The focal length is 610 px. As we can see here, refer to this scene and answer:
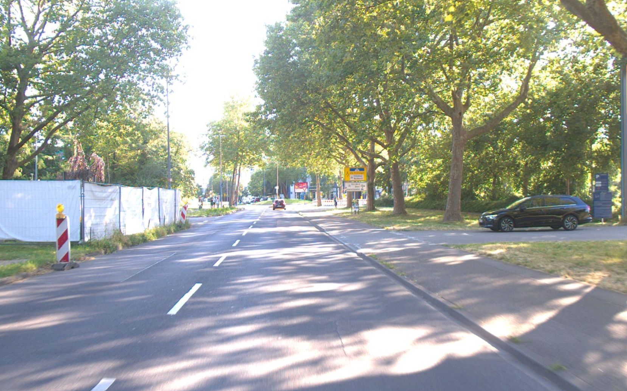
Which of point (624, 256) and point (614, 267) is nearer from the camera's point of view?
point (614, 267)

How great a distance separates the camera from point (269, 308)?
9.55 meters

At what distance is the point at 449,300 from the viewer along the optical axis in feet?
32.7

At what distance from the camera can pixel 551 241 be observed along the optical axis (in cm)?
2184

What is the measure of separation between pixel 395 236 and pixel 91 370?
20395 millimetres

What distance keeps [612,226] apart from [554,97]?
11679 mm

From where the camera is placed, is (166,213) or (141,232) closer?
(141,232)

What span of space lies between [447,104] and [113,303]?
3342 centimetres

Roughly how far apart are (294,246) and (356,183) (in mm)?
30125

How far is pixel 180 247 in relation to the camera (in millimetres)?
22656

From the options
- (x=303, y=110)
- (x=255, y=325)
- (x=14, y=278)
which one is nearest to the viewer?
(x=255, y=325)

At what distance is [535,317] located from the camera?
8.30 m

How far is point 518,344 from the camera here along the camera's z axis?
22.5 feet

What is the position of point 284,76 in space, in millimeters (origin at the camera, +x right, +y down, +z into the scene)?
(-1970, -7745, 41583)

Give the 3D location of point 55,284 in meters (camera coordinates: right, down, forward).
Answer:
(-5.46, 1.80, 12.85)

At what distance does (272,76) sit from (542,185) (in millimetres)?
20668

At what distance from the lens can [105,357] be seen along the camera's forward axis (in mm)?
6577

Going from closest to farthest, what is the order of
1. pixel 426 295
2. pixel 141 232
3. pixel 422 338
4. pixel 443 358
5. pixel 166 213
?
pixel 443 358
pixel 422 338
pixel 426 295
pixel 141 232
pixel 166 213

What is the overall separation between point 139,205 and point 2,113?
1350 centimetres

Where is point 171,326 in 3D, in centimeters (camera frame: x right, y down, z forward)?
(-189, 166, 808)

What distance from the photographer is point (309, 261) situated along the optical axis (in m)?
16.9

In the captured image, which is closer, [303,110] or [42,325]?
[42,325]

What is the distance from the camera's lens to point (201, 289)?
1142cm
